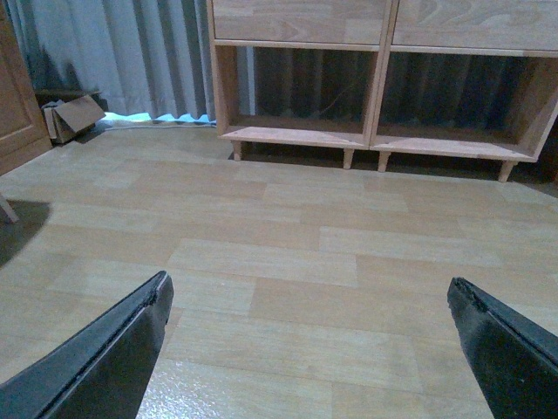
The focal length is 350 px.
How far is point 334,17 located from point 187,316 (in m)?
1.012

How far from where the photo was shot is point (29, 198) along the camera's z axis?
1159 mm

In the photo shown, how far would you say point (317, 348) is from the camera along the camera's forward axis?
2.266 feet

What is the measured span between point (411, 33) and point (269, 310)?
99.2 centimetres

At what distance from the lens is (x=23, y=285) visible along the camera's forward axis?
2.696 ft

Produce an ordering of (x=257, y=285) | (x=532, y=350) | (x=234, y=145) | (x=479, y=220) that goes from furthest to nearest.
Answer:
(x=234, y=145), (x=479, y=220), (x=257, y=285), (x=532, y=350)

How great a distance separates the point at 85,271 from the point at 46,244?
192mm

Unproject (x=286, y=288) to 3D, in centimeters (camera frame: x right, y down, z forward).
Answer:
(1.8, 17.6, 82.9)

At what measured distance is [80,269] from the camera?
0.869 meters

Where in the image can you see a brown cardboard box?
(74, 114)

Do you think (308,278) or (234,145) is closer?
(308,278)

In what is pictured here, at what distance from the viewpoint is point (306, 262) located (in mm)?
907

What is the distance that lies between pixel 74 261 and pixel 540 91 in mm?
1672

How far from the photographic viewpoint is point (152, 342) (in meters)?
0.088

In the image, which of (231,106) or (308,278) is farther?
(231,106)

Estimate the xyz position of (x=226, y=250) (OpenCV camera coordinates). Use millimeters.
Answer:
(-141, 97, 942)

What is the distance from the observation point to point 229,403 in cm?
59.3

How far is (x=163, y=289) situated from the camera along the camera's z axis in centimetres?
9.4
